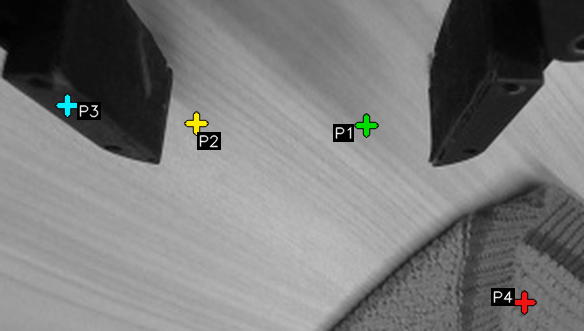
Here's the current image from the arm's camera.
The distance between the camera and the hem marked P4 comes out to 170 mm.
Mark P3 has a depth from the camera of 72 mm.
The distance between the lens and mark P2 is 123 mm.
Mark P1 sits 131 mm from the camera.
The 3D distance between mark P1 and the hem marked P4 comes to 105 mm.
